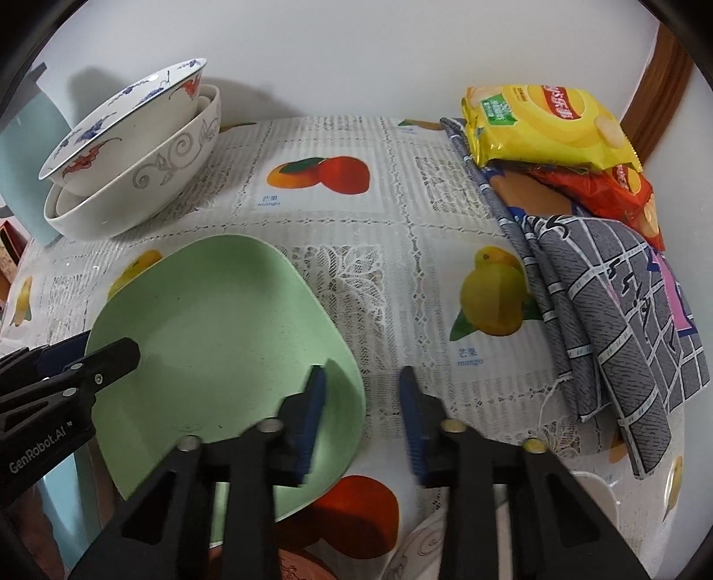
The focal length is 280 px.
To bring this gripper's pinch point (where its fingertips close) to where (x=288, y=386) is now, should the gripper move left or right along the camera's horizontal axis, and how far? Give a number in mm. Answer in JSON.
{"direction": "left", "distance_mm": 38}

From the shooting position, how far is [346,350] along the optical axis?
11.3 cm

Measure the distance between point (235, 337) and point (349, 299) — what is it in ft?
0.22

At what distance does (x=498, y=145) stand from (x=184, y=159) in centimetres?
24.4

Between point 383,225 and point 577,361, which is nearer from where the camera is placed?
point 577,361

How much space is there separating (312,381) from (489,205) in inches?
7.75

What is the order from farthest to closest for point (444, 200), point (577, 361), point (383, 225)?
point (444, 200)
point (383, 225)
point (577, 361)

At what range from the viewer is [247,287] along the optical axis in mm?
142

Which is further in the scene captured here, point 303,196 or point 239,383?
point 303,196

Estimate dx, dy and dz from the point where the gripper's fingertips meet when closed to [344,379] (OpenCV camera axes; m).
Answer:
(-0.009, -0.004, -0.016)

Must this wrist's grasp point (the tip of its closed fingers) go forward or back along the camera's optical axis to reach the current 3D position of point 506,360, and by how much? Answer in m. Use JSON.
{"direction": "forward", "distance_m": 0.019}

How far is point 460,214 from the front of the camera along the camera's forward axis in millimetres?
196

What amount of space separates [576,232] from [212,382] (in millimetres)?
244

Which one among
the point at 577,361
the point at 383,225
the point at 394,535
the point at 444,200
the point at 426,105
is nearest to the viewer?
the point at 394,535

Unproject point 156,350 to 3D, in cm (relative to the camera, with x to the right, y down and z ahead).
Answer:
(-12.1, 2.7, 12.7)

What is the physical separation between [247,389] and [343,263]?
9.1 cm

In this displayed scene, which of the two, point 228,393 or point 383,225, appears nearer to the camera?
point 228,393

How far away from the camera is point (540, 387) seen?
141mm

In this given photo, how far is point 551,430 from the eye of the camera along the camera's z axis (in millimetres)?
128

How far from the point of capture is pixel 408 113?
0.26 m

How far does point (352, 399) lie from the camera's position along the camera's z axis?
10.9cm

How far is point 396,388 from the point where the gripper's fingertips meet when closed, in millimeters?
20

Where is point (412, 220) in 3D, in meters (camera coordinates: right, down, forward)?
(0.035, -0.059, 0.186)

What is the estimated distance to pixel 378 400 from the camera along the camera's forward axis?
13.3 centimetres

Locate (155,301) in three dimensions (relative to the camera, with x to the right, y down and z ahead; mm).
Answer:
(-121, -1, 128)

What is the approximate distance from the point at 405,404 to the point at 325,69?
12.46 inches

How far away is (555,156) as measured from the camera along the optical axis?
0.17m
